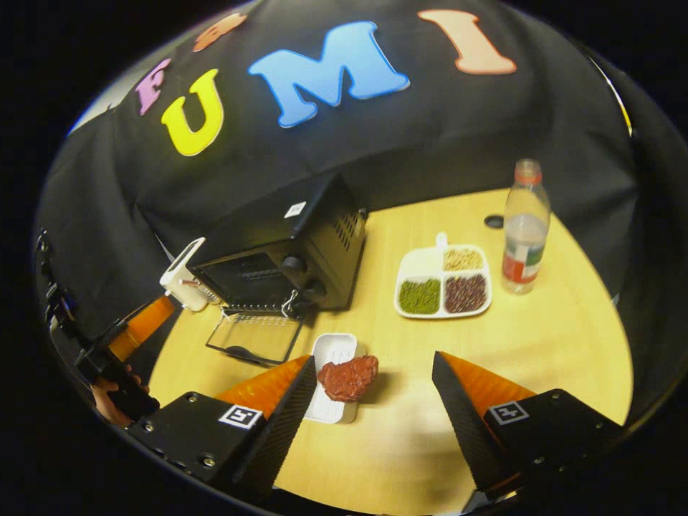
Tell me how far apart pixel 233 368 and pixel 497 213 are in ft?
2.348

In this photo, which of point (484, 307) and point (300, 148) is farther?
point (300, 148)

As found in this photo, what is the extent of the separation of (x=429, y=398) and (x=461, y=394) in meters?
0.198

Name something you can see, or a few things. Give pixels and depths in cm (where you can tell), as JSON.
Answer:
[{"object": "water bottle", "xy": [524, 229]}, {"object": "oven door", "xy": [254, 337], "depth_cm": 45.7}, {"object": "small white tray", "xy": [331, 355], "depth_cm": 33.1}]

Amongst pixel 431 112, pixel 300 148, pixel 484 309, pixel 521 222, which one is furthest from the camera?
pixel 300 148

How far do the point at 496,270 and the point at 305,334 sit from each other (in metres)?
0.361

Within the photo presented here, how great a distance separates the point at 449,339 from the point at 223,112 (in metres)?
0.798

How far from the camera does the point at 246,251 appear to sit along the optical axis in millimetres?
341

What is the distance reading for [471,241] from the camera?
1.282 feet

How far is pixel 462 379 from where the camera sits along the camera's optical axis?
0.306 feet

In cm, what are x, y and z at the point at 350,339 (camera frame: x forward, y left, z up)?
(31.5, -0.8, -13.4)

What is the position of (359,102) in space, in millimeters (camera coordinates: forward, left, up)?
(403, -21, 397)

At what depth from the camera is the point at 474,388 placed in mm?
82

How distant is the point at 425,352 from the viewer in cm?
27.7

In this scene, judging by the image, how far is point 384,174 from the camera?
521 mm

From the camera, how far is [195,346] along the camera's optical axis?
0.562m

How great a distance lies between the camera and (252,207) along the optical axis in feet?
1.655

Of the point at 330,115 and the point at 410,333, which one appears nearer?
the point at 410,333
